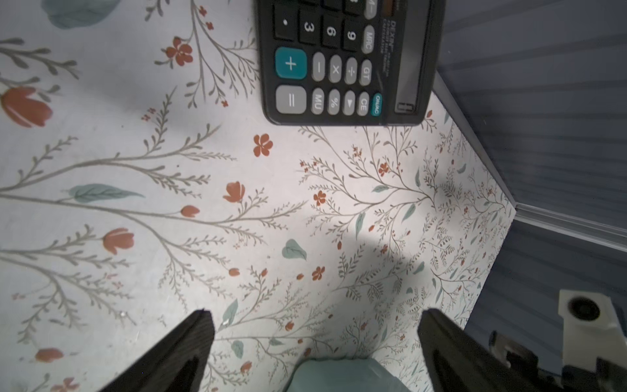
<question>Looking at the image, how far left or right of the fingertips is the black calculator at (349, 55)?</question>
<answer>Relative to the jaws, the side-to-side position of the black calculator at (349, 55) is 1.1 inches to the right.</answer>
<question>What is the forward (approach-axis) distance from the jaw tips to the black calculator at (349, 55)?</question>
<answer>Projected onto the approach axis, the distance from the fingertips to the black calculator at (349, 55) comes to 5.2 inches.</answer>
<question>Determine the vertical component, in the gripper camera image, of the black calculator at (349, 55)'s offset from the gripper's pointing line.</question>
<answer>In the wrist view, the vertical jog that puts the tool tip in line with the black calculator at (349, 55) is 4.0 inches up.</answer>
